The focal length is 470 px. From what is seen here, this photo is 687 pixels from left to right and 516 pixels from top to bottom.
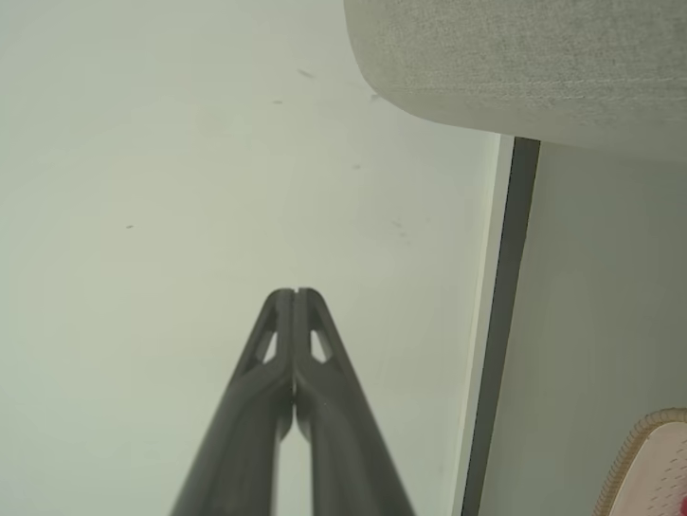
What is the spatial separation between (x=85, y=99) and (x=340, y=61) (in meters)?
0.318

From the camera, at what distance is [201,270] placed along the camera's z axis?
26.01 inches

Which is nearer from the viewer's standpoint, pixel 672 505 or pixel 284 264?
pixel 672 505

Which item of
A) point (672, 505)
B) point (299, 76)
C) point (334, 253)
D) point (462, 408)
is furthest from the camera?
point (462, 408)

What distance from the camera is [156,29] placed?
54.4 cm

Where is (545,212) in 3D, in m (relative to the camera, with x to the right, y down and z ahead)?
(0.298, -0.066, 0.700)

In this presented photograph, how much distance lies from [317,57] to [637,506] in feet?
1.992

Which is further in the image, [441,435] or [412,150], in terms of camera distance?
[441,435]

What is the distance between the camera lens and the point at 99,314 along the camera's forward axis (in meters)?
0.650

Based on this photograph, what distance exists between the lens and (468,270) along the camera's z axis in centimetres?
75.3

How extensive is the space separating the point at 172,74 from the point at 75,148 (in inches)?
6.13

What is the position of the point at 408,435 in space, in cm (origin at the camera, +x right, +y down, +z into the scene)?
(12.6, 33.5, 85.7)

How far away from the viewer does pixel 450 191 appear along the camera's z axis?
697 mm

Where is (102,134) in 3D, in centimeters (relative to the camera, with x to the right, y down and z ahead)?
(-30.1, -15.6, 56.9)

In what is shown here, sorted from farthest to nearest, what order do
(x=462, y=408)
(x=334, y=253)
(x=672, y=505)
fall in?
(x=462, y=408) > (x=334, y=253) > (x=672, y=505)

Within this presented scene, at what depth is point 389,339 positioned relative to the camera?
76.9 cm

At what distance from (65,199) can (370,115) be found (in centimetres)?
41.9

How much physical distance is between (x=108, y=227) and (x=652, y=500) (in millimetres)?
697

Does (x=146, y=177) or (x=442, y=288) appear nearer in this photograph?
(x=146, y=177)

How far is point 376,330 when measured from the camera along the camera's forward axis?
0.758 metres

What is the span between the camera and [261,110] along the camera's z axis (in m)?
0.601

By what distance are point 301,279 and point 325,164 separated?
0.173 metres

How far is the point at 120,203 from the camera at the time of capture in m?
0.603
